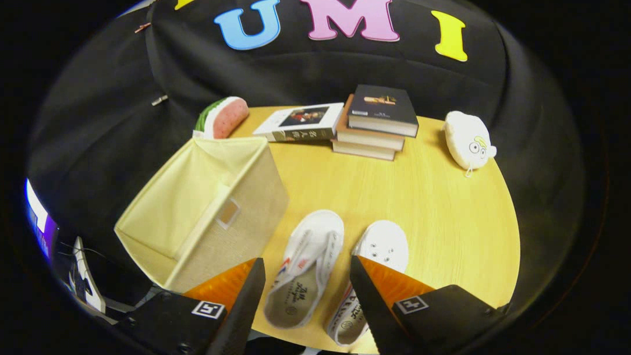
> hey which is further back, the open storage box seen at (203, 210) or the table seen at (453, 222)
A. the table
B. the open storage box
B.
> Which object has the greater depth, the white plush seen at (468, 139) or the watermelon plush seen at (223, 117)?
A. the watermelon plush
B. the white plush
A.
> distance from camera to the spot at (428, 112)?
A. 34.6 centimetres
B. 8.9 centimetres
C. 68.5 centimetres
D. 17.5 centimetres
C.
